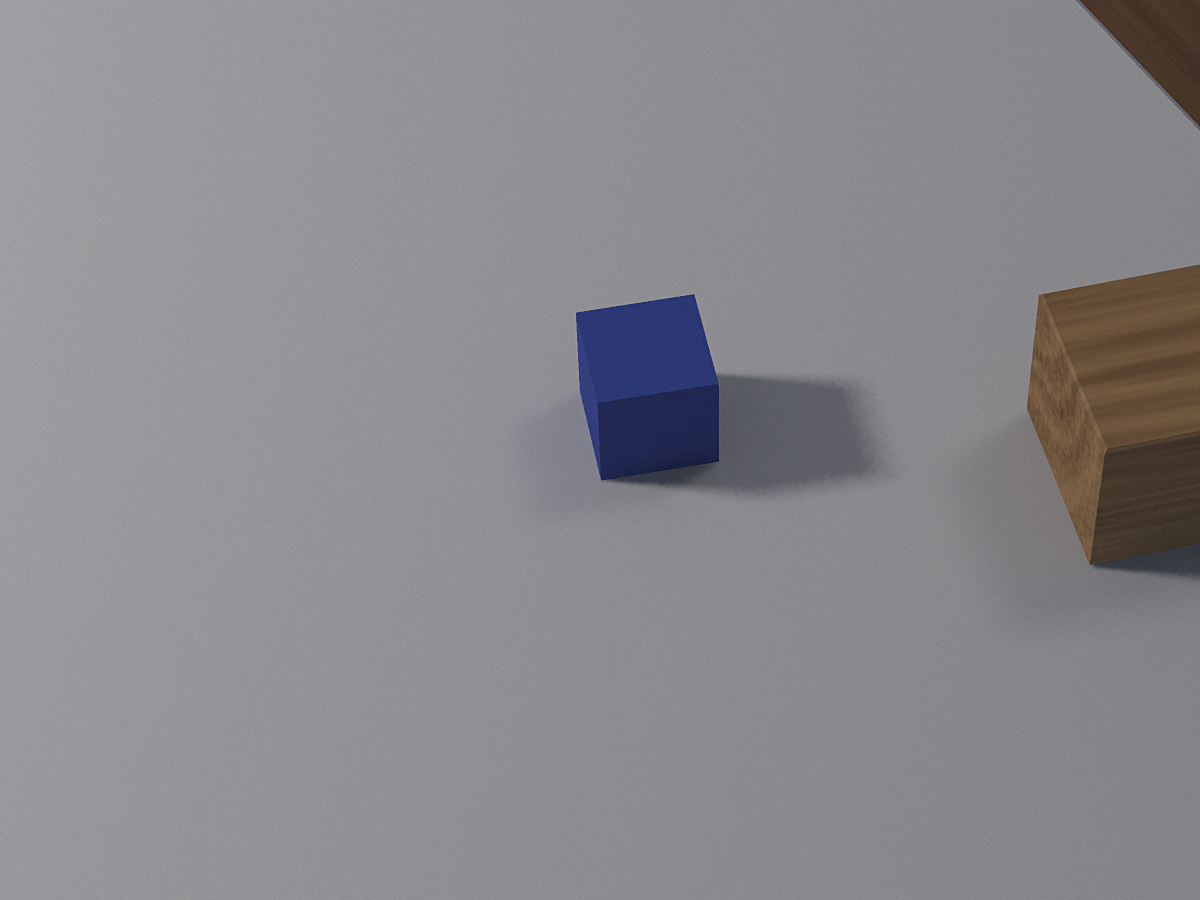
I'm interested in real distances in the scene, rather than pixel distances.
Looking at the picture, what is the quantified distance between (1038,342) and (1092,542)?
0.035 meters

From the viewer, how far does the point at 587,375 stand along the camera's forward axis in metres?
0.565

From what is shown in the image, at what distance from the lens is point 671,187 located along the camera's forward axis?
614 millimetres

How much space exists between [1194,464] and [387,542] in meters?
0.133

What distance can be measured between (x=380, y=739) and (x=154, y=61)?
16.3 centimetres

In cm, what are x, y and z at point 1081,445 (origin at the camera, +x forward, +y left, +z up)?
(54.7, -7.8, 0.1)

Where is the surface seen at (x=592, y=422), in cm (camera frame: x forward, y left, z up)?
(56.9, 0.1, 0.5)

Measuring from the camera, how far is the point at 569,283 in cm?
60.0

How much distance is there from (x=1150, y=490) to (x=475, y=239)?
0.135 metres

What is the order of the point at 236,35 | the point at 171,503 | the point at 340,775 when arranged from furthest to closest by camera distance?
1. the point at 236,35
2. the point at 171,503
3. the point at 340,775

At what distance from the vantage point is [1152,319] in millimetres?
551

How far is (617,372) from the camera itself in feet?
1.835

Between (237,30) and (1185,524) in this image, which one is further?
(237,30)

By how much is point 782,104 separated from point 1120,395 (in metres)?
0.114

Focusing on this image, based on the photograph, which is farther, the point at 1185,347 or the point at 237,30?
the point at 237,30

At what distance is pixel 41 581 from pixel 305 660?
4.8 centimetres

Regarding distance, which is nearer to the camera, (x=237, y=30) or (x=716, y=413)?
(x=716, y=413)

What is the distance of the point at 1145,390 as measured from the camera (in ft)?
1.775

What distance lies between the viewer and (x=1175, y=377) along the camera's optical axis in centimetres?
54.3

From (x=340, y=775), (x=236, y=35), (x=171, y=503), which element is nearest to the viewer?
(x=340, y=775)

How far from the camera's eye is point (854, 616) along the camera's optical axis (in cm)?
55.1

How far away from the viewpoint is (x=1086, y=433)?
1.779 ft

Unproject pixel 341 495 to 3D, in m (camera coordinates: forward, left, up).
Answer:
(0.571, 0.044, -0.008)
